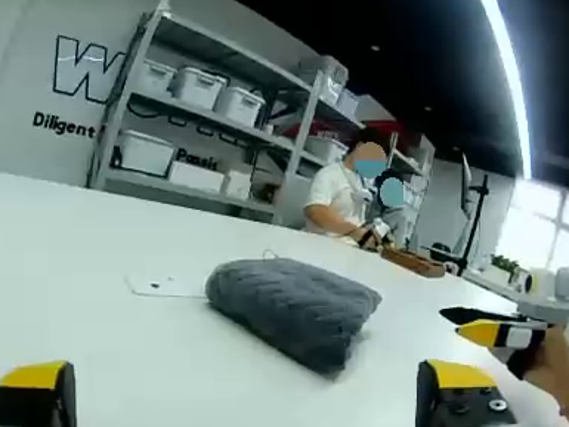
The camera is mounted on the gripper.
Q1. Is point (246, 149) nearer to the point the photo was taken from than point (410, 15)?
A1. no

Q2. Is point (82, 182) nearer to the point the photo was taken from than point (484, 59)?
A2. yes

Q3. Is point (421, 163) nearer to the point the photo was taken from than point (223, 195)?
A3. no

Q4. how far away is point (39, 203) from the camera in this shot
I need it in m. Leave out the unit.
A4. 0.47

